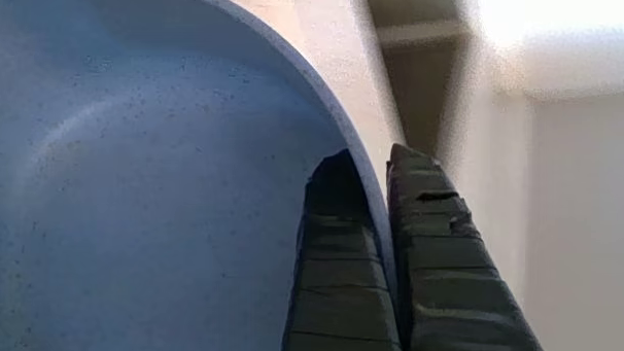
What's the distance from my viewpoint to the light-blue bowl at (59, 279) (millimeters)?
Maybe 151 millimeters.
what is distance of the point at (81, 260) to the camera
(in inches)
Its depth is about 6.0 inches.
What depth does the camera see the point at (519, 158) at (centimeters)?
Depth: 88.0 centimeters.
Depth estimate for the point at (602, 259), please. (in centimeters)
71.5 centimeters from the camera.
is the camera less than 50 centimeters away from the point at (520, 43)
nope
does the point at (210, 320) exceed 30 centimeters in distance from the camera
nope
